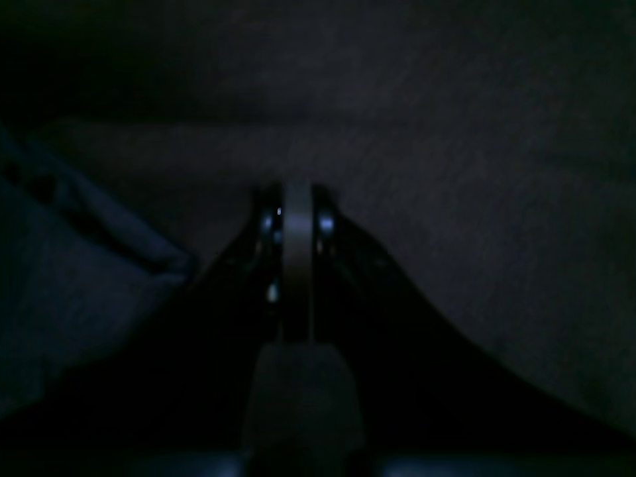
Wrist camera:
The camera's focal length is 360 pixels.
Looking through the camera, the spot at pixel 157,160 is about 0.15 meters away.
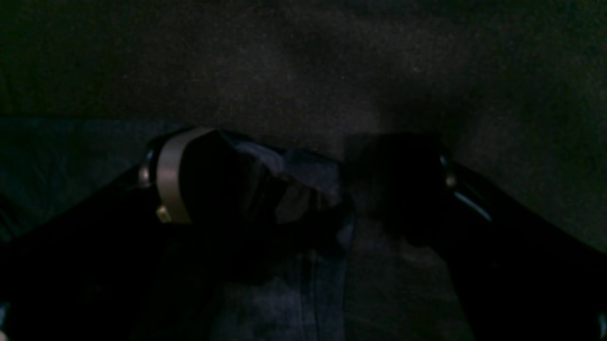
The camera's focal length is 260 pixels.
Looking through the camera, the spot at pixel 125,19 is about 0.13 meters away.
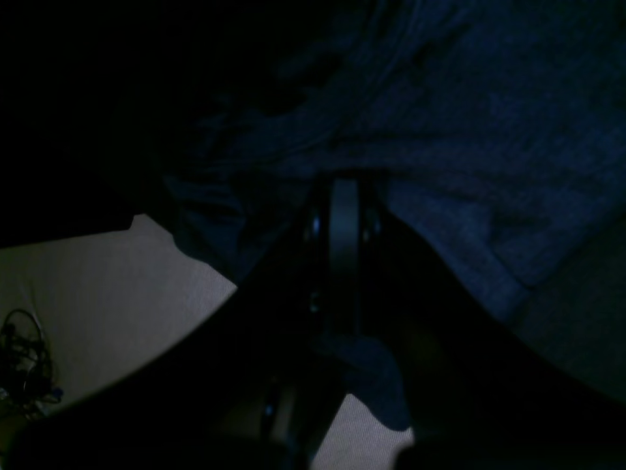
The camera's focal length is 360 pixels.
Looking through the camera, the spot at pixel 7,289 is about 1.79 meters away.
